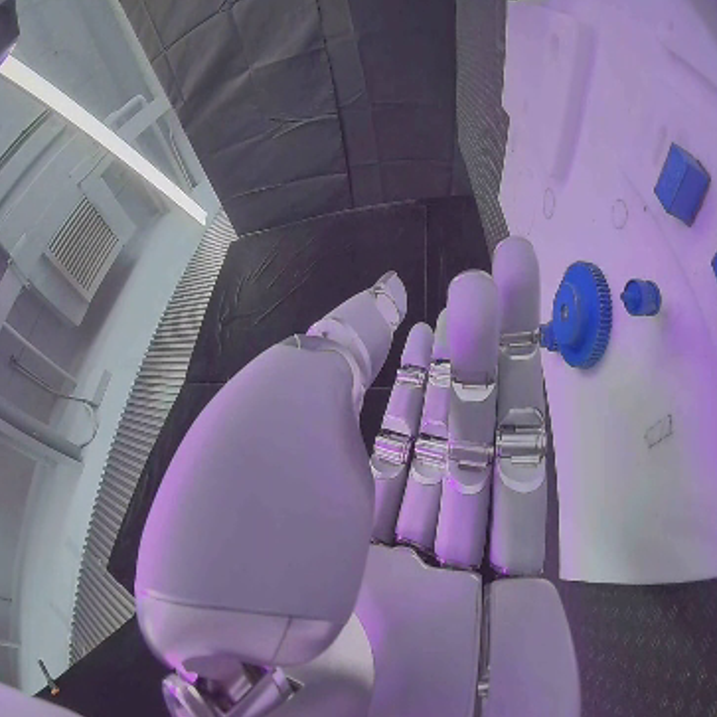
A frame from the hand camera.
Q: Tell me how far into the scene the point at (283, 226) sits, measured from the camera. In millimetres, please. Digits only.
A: 1523
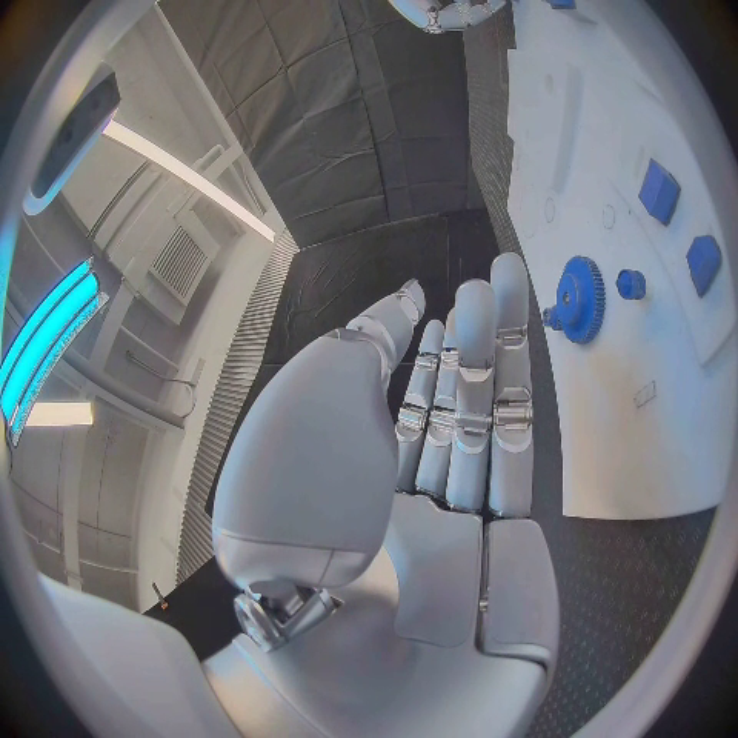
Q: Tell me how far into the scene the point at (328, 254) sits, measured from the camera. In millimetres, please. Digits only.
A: 1448
